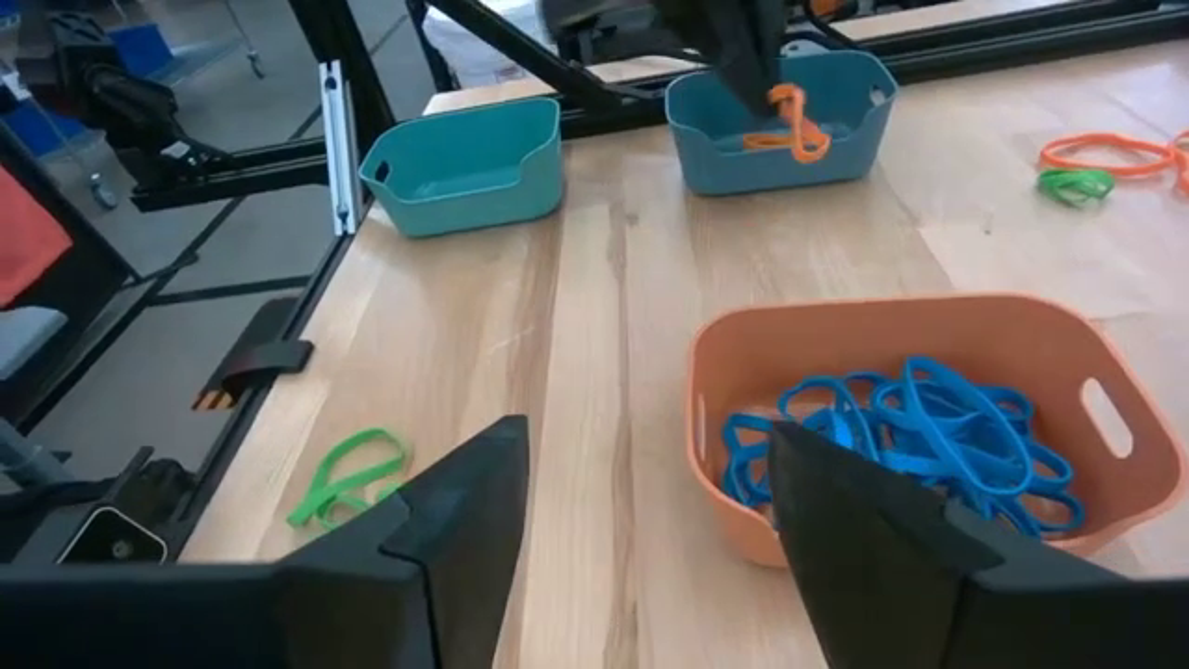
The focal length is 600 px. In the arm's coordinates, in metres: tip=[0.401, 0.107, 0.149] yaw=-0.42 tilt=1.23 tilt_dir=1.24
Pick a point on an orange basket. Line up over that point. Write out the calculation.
Orange basket: at (1013, 341)
Spot straight below the gripper: below the image
Offset right in the image ≈ 0.141 m
Offset up in the image ≈ 0.120 m
Image right, in the arm's axes = (cos(yaw), sin(yaw)) = (cos(-0.42), sin(-0.42)) = (0.913, -0.408)
Image up, in the arm's axes = (-sin(yaw), cos(yaw)) = (0.408, 0.913)
Move = offset right × image right + offset up × image up = 0.141 × (0.913, -0.408) + 0.120 × (0.408, 0.913) = (0.178, 0.052) m
Target = tip + move = (0.401, 0.107) + (0.178, 0.052) = (0.579, 0.159) m
Length of the move = √(0.178² + 0.052²) = 0.185 m
Lined up already (within 0.02 m)? 0.185 ≥ 0.02, so no
